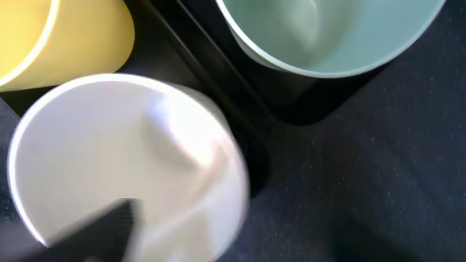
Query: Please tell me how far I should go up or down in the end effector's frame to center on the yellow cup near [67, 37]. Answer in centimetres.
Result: up by 6.7
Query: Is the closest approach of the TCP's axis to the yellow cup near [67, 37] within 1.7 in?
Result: No.
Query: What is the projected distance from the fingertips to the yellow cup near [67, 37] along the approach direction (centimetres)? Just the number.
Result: 1.4
